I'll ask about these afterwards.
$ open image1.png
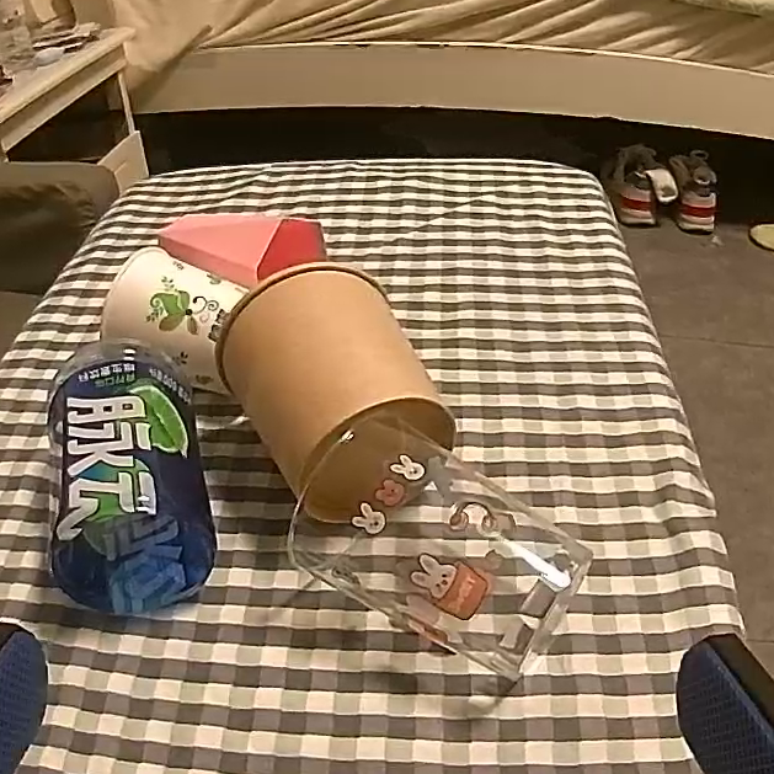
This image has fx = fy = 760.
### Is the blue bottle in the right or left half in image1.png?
Left

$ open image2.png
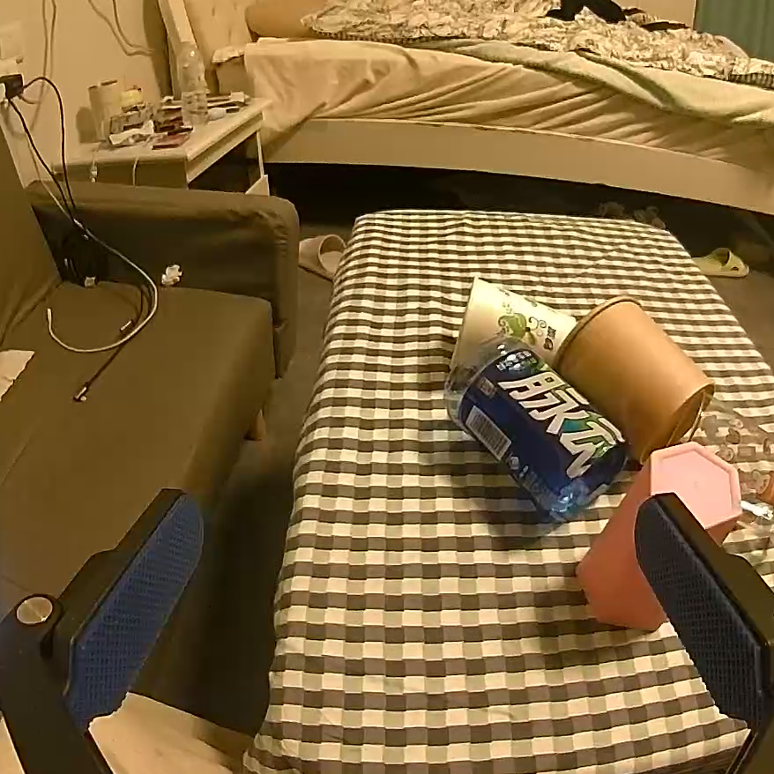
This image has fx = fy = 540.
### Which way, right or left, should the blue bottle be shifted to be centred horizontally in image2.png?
Left

